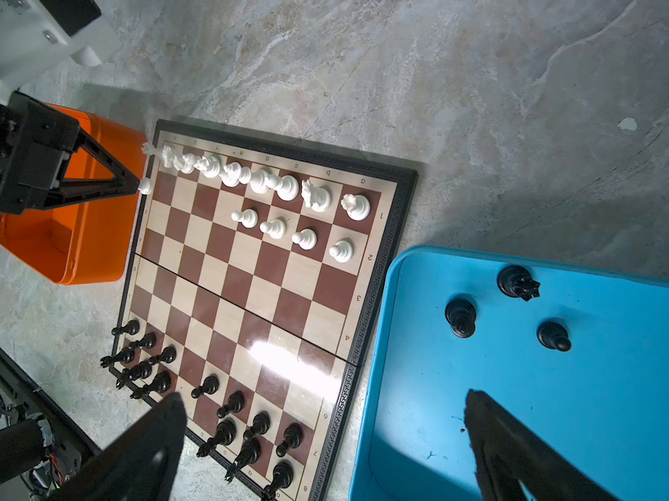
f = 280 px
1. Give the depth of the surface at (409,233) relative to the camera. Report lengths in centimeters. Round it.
approximately 22 centimeters
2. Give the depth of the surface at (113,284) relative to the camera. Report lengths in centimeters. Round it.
approximately 36 centimeters
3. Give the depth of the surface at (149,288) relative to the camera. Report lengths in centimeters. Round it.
approximately 31 centimeters
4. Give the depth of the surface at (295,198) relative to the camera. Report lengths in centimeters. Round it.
approximately 24 centimeters
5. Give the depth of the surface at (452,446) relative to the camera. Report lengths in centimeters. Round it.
approximately 21 centimeters
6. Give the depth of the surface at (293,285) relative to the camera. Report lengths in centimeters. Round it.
approximately 24 centimeters
